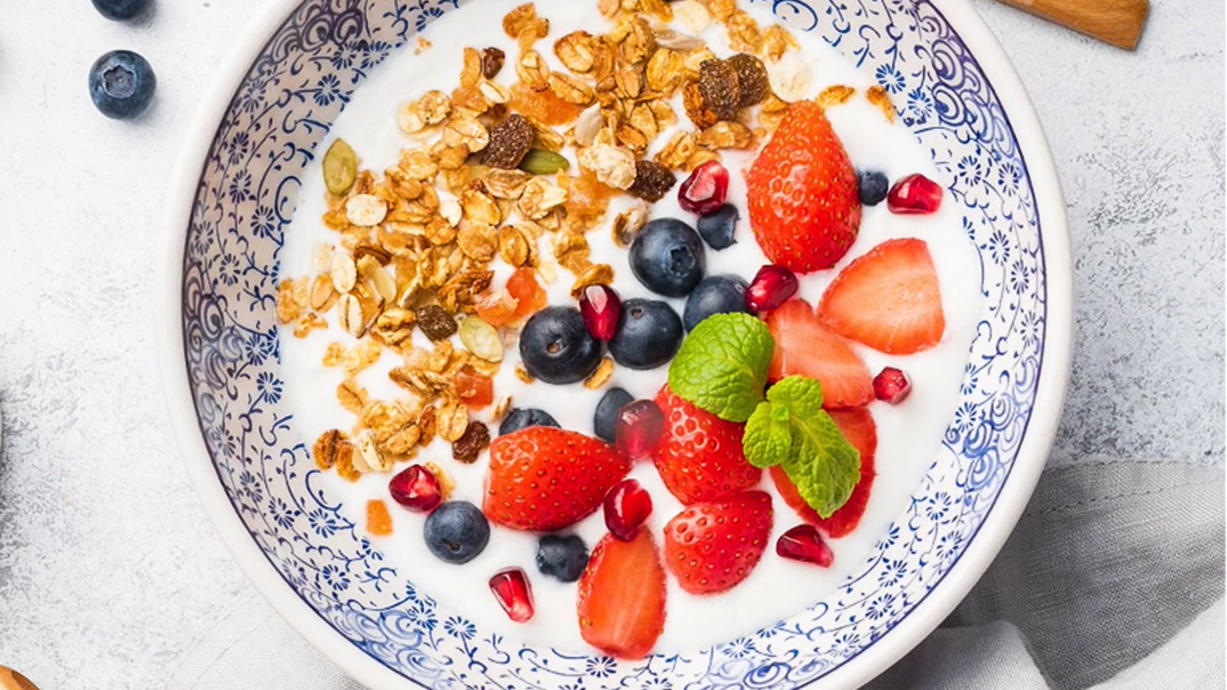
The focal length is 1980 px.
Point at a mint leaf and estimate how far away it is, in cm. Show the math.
Position in the image: (804, 443)
Edge pixels: (767, 391), (843, 504)
Span in pixels = √((843 − 767)² + (504 − 391)²) = 136 px
Physical span ≈ 2.7 cm
Depth = focal length × physical span ÷ span in pixels = 1980 × 2.7 ÷ 136 = 39.3 cm
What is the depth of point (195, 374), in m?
0.401
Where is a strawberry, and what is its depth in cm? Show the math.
Position in the image: (804, 193)
Edge pixels: (801, 101), (806, 272)
Span in pixels = √((806 − 801)² + (272 − 101)²) = 171 px
Physical span ≈ 3.4 cm
Depth = focal length × physical span ÷ span in pixels = 1980 × 3.4 ÷ 171 = 39.4 cm
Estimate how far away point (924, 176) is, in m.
0.409
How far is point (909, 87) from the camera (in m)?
0.410
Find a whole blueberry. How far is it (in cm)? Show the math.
Position in the image: (559, 346)
Edge pixels: (526, 323), (593, 370)
Span in pixels = √((593 − 526)² + (370 − 323)²) = 82 px
Physical span ≈ 1.6 cm
Depth = focal length × physical span ÷ span in pixels = 1980 × 1.6 ÷ 82 = 38.6 cm
